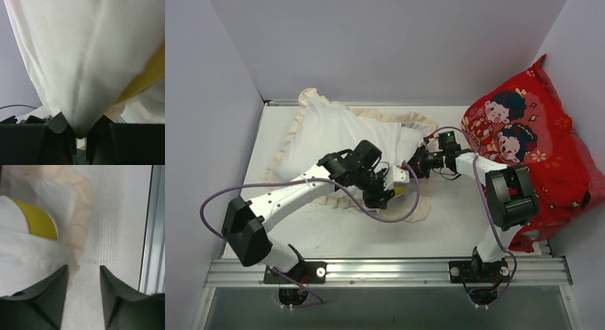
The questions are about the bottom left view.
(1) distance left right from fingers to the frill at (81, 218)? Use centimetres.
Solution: Left: 1.4 centimetres.
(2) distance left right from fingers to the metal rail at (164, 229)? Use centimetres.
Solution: Right: 17.1 centimetres.
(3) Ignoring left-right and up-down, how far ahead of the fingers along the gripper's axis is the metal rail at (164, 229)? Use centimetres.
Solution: 15.7 centimetres.
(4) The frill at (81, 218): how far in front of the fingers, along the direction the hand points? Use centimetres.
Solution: 15.4 centimetres.
